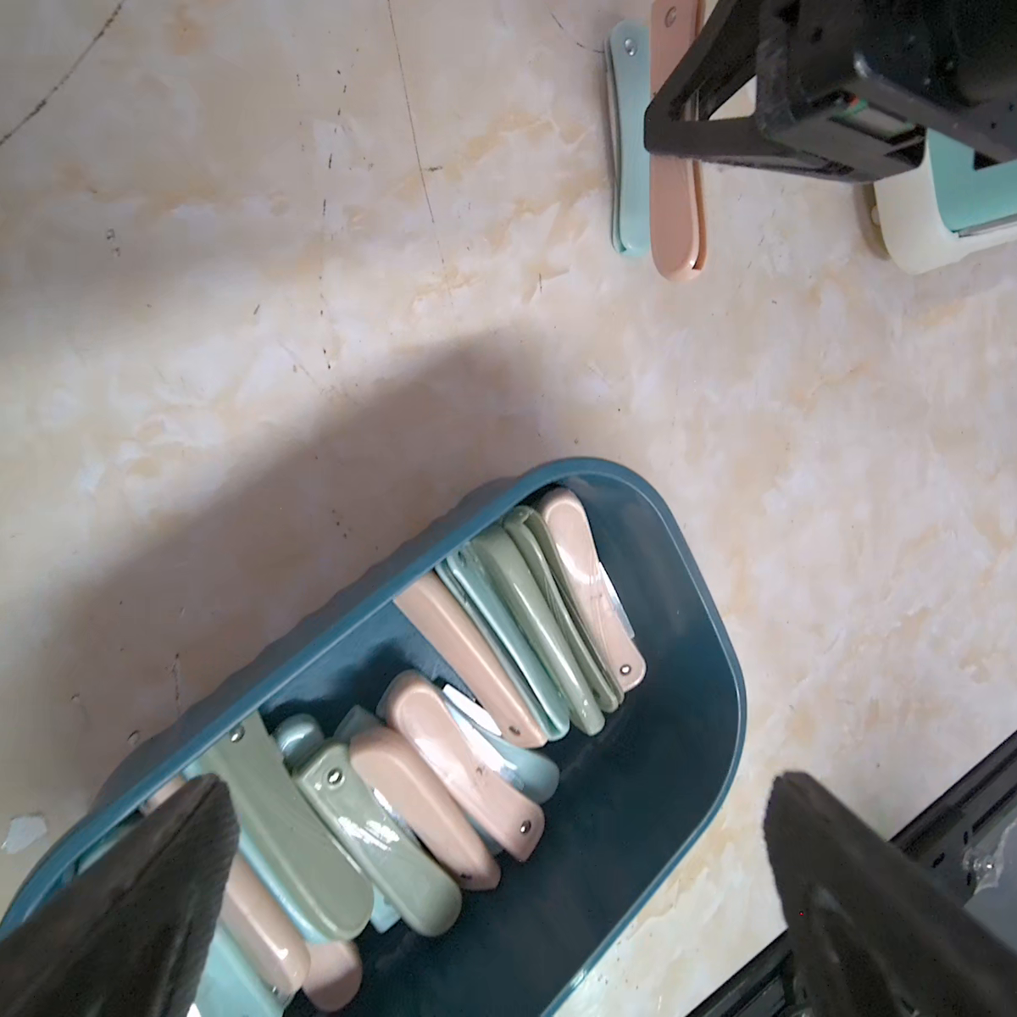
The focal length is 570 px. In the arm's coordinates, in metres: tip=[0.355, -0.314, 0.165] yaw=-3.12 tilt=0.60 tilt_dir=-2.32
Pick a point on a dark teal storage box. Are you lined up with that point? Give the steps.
Dark teal storage box: at (647, 778)
Going straight down, the gripper lands at: (332, 612)
Gap right in the image ≈ 0.133 m
Gap up in the image ≈ -0.079 m
Image right, in the arm's axes = (cos(yaw), sin(yaw)) = (cos(-3.12), sin(-3.12)) = (-1.000, -0.022)
Image up, in the arm's axes = (-sin(yaw), cos(yaw)) = (0.022, -1.000)
Move = gap right × image right + gap up × image up = 0.133 × (-1.000, -0.022) + (-0.079) × (0.022, -1.000) = (-0.135, 0.076) m
Target = tip + move = (0.355, -0.314) + (-0.135, 0.076) = (0.220, -0.238) m
Length of the move = √((-0.135)² + 0.076²) = 0.155 m
Lined up (within 0.02 m)? 0.155 ≥ 0.02, so no
